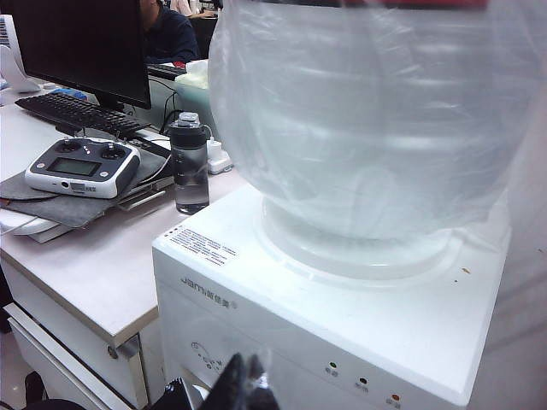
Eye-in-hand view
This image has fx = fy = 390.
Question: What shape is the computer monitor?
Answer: a flat rectangle

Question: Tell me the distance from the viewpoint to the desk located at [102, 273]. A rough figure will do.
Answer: ~0.64 meters

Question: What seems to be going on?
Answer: A gripper is held in front of a white appliance, but it isn't clear what it's about to do.

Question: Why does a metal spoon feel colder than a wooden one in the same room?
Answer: Metal conducts heat away from your hand faster than wood does.

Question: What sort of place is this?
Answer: It looks like an office or lab with desks and computers.

